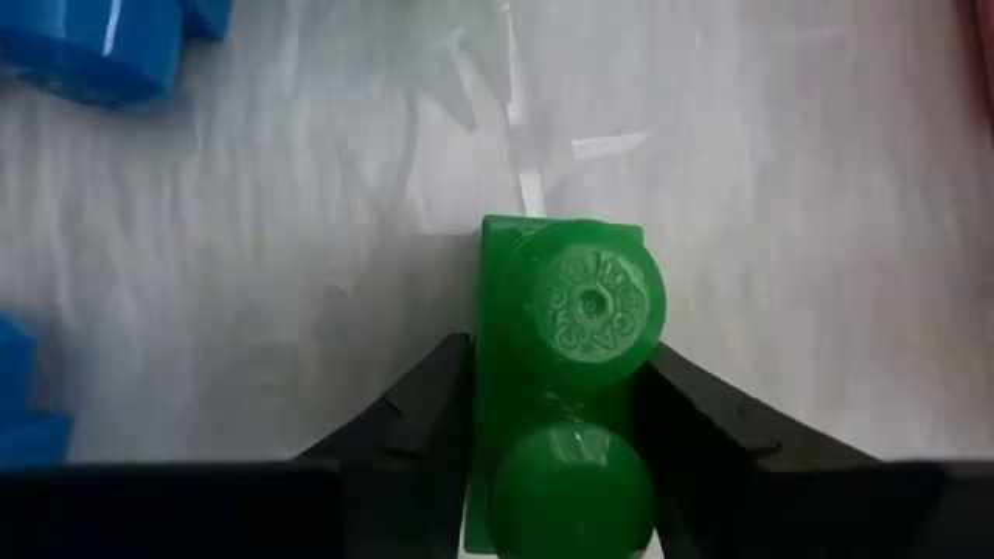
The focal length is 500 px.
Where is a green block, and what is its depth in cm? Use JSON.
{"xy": [563, 387], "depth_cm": 7.9}
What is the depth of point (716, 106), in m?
0.122
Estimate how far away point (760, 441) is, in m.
0.061
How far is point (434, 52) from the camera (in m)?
0.112
